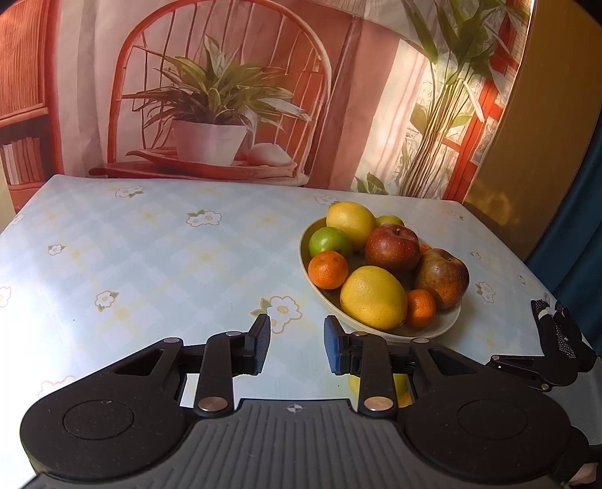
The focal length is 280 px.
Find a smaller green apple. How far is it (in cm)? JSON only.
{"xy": [327, 238], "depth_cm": 27.9}
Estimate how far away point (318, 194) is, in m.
0.458
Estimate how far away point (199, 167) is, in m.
0.506
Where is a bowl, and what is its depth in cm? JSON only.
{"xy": [444, 319], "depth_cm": 25.9}
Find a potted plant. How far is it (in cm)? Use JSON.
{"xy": [212, 104], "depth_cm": 43.5}
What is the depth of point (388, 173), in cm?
63.1
